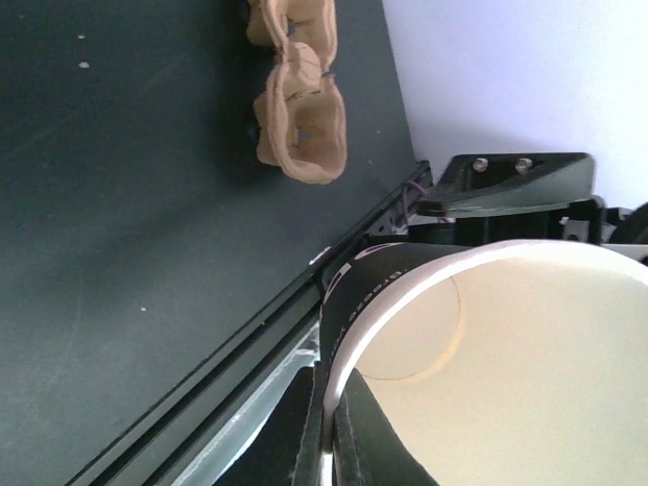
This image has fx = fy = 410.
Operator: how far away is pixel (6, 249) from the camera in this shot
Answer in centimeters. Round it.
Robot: The camera is 22 centimeters from pixel (6, 249).
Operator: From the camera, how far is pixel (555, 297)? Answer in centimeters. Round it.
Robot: It's about 11 centimeters away.
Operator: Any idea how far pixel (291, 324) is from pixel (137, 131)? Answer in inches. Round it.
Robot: Straight line: 9 inches.
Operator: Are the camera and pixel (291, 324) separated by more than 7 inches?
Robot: Yes
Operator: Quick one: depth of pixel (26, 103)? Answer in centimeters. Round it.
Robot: It's roughly 23 centimeters from the lens.
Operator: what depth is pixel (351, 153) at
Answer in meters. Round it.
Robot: It's about 0.53 meters away.
